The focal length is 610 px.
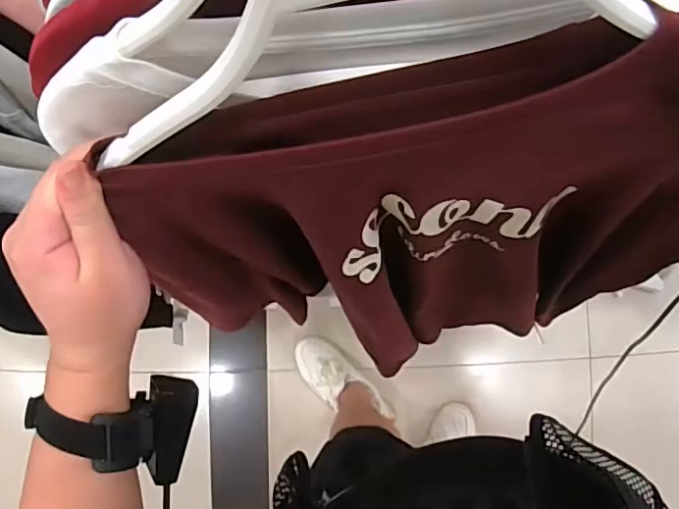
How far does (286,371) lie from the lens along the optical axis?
1.39m

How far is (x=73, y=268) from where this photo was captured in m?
0.28

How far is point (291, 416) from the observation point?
136.0 centimetres

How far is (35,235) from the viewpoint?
273mm

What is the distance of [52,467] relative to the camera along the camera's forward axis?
1.009 ft

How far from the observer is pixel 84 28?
24.6cm

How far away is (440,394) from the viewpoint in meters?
1.31

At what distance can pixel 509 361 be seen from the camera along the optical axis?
1.35 m

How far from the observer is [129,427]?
0.33 m
